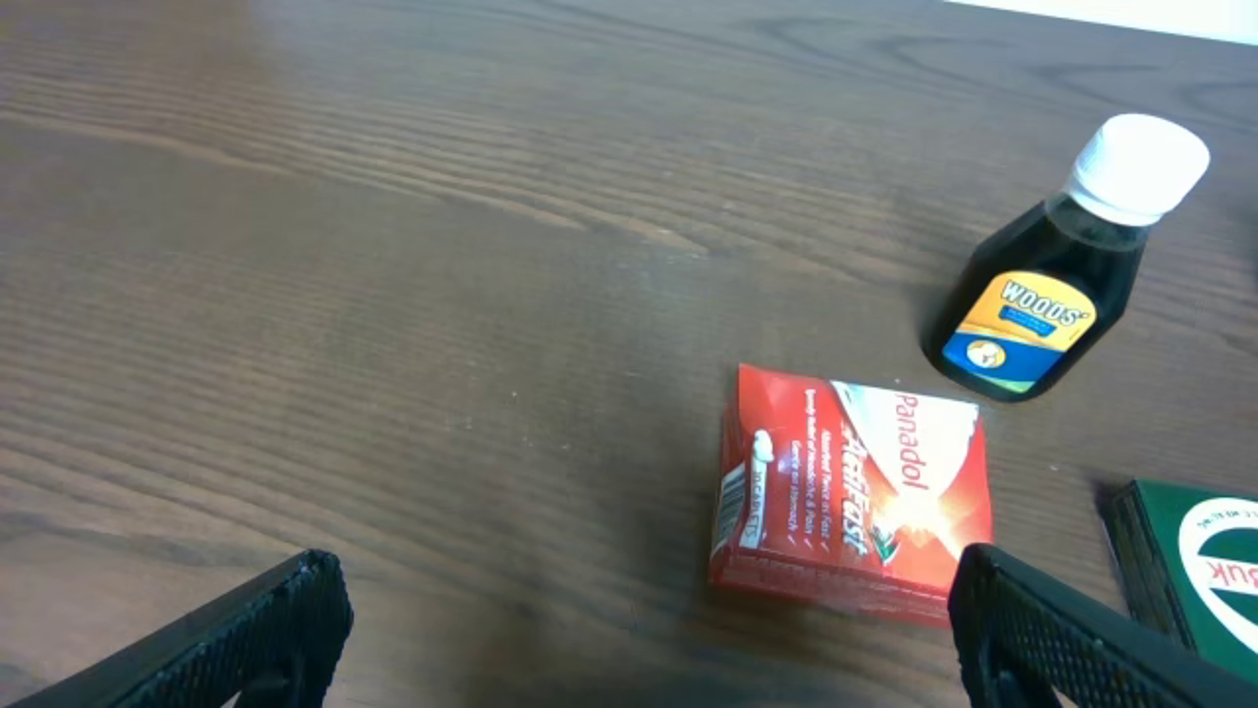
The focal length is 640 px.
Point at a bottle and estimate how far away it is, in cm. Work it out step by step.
Location: (1036, 301)
Endpoints: (1027, 214), (1123, 306)
Span in the image = sqrt((1123 - 1027)^2 + (306 - 214)^2) = 133 px
Real span ≈ 4.5 cm
Distance from the camera = focal length * real span / span in the image = 640 * 4.5 / 133 = 21.7 cm
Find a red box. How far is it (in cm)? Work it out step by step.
Location: (854, 504)
Endpoints: (725, 475), (990, 520)
Span in the image = sqrt((990 - 725)^2 + (520 - 475)^2) = 269 px
Real span ≈ 8.2 cm
Distance from the camera = focal length * real span / span in the image = 640 * 8.2 / 269 = 19.5 cm
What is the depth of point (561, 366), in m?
0.26
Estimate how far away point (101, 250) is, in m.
0.29
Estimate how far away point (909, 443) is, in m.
0.21
